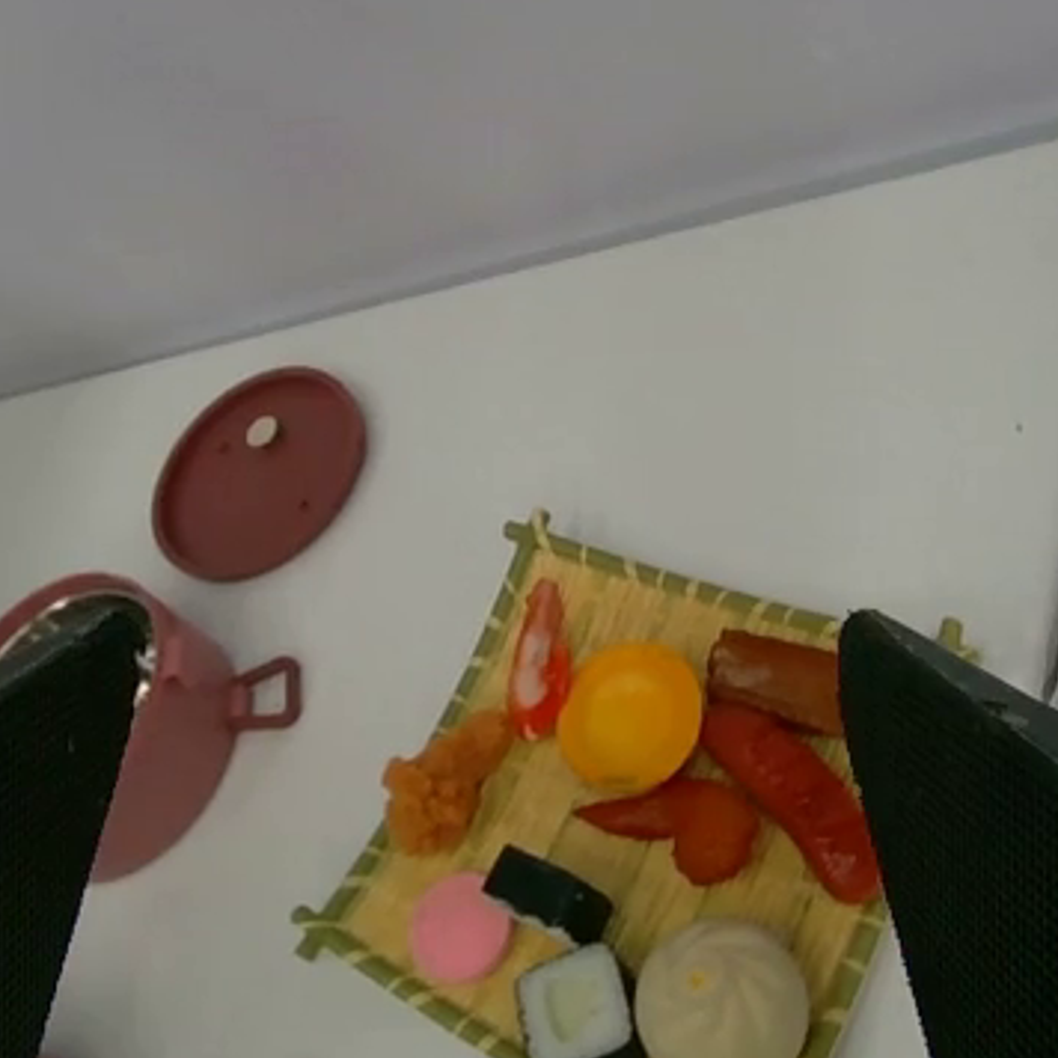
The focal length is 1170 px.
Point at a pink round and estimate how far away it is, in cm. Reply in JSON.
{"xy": [459, 928], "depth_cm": 47.0}
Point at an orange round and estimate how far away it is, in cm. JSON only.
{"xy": [637, 699], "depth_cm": 47.4}
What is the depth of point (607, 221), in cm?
69.4
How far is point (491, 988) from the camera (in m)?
0.46
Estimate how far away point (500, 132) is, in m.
0.65
